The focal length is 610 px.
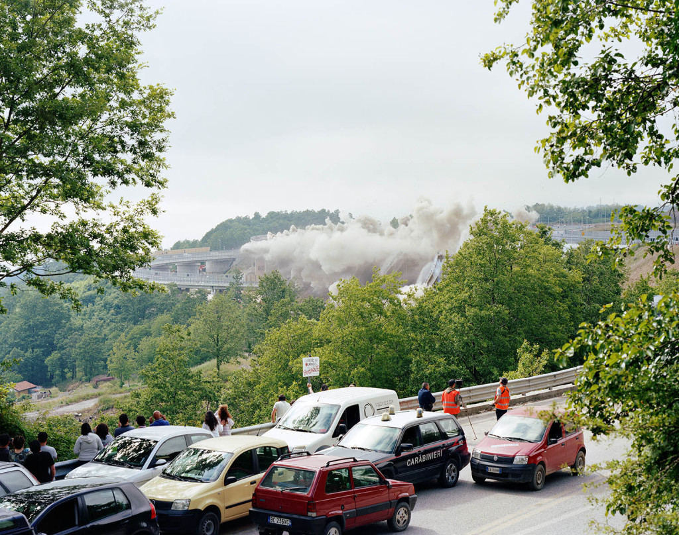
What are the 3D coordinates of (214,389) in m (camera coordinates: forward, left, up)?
(57.03, 11.66, -11.35)

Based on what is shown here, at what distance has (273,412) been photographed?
58.6ft

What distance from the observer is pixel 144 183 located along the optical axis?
64.0ft

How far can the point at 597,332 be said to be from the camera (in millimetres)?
5902

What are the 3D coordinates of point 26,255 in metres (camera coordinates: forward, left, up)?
(17.86, 9.14, 0.36)

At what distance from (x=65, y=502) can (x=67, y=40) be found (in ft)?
45.2

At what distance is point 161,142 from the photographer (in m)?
19.4

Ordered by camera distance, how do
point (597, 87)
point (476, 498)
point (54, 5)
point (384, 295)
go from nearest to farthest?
point (597, 87) → point (476, 498) → point (54, 5) → point (384, 295)

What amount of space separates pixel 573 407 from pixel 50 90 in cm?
1634

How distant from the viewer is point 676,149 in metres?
7.60

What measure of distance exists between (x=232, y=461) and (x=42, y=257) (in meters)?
10.5

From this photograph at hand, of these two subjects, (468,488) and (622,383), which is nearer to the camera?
(622,383)

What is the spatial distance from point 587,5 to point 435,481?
11181 millimetres

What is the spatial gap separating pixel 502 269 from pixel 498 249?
57.8 inches

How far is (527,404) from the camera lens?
77.8 ft

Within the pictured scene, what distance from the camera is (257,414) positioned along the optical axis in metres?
52.3

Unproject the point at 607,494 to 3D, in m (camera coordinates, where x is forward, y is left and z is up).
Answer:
(12.52, -5.48, -4.65)

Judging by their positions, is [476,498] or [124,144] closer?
[476,498]

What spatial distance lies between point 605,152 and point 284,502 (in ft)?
23.3

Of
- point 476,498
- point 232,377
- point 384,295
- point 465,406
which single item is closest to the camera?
point 476,498

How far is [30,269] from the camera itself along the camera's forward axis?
18109 millimetres

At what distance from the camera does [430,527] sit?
1123cm

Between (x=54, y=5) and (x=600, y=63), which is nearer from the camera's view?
(x=600, y=63)
